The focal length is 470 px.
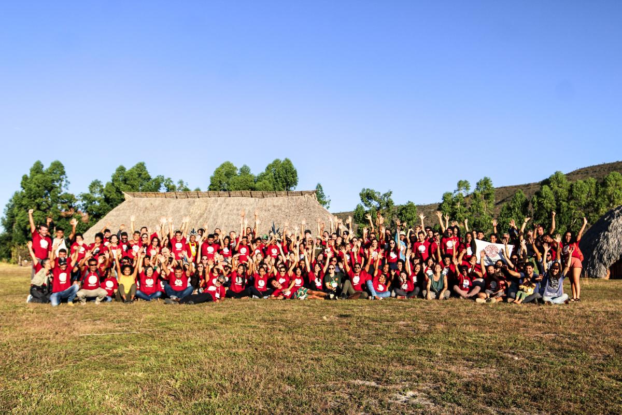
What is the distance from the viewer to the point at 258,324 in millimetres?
8820

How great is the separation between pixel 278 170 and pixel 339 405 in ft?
154

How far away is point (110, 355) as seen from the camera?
21.4ft

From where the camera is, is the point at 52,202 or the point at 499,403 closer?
the point at 499,403

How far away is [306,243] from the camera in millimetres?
14930

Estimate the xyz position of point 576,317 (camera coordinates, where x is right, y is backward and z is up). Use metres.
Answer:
(5.46, -9.59, -2.25)

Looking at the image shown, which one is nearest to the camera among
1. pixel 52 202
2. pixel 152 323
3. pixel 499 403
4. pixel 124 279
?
pixel 499 403

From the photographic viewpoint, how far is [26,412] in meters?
4.41

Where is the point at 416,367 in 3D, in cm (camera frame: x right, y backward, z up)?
(132, -585, -201)

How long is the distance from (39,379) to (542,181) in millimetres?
53015

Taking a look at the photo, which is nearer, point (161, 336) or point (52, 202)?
point (161, 336)

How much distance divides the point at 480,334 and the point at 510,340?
0.53m

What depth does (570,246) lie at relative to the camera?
42.6 ft

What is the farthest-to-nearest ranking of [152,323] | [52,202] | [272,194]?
1. [52,202]
2. [272,194]
3. [152,323]

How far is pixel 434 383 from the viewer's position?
5270 millimetres

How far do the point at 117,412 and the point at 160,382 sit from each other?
0.85 meters

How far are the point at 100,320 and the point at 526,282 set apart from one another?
33.9ft

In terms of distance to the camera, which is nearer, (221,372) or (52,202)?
(221,372)

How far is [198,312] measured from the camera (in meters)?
10.5

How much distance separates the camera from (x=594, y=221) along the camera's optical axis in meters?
42.8

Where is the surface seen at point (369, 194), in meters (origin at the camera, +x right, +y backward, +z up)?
(4.29, -34.34, 0.93)

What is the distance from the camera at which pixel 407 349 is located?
266 inches

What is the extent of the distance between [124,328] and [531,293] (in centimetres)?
980
